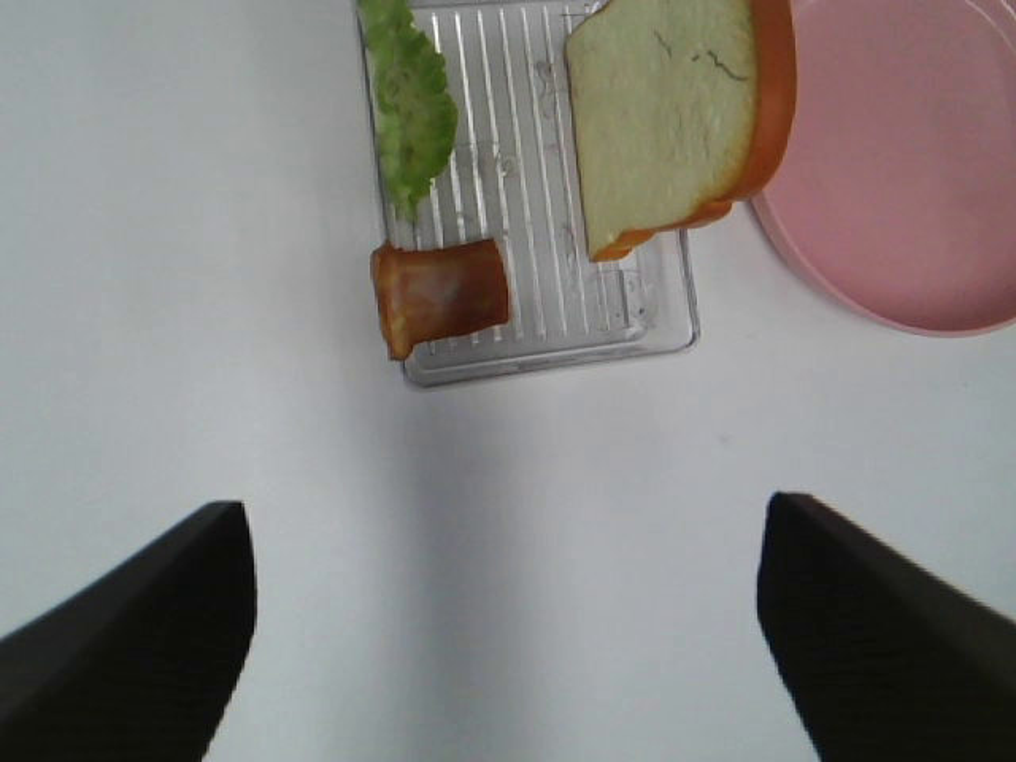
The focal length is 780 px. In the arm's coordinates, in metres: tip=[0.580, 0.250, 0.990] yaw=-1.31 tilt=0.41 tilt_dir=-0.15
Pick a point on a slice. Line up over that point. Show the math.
Slice: pixel (683, 83)
Spot straight below the gripper: (402, 415)
Gap right in the picture ≈ 0.100 m
Gap up in the picture ≈ 0.135 m
Picture right, in the arm's axes = (cos(yaw), sin(yaw)) = (cos(-1.31), sin(-1.31)) = (0.258, -0.966)
Picture up, in the arm's axes = (-sin(yaw), cos(yaw)) = (0.966, 0.258)
Move = gap right × picture right + gap up × picture up = 0.100 × (0.258, -0.966) + 0.135 × (0.966, 0.258) = (0.156, -0.062) m
New position = tip + move = (0.580, 0.250) + (0.156, -0.062) = (0.736, 0.188) m
Distance to move = √(0.156² + (-0.062)²) = 0.168 m
Lined up to begin with (within 0.02 m)? 0.168 ≥ 0.02, so no
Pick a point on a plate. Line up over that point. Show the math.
Plate: pixel (886, 202)
Spot straight below the gripper: (402, 415)
Gap right in the picture ≈ 0.253 m
Gap up in the picture ≈ 0.113 m
Picture right, in the arm's axes = (cos(yaw), sin(yaw)) = (cos(-1.31), sin(-1.31)) = (0.258, -0.966)
Picture up, in the arm's axes = (-sin(yaw), cos(yaw)) = (0.966, 0.258)
Move = gap right × picture right + gap up × picture up = 0.253 × (0.258, -0.966) + 0.113 × (0.966, 0.258) = (0.174, -0.215) m
New position = tip + move = (0.580, 0.250) + (0.174, -0.215) = (0.754, 0.035) m
Distance to move = √(0.174² + (-0.215)²) = 0.277 m
Lined up to begin with (within 0.02 m)? 0.277 ≥ 0.02, so no
